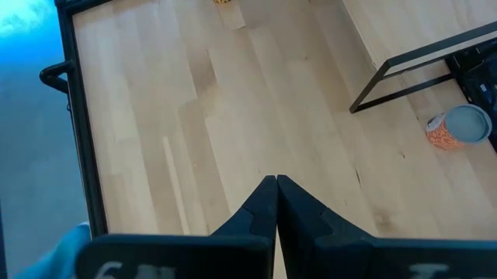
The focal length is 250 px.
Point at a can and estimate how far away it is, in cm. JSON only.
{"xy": [460, 128], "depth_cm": 39.1}
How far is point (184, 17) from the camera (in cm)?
56.1
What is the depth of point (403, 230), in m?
0.421
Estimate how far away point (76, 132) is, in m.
0.520
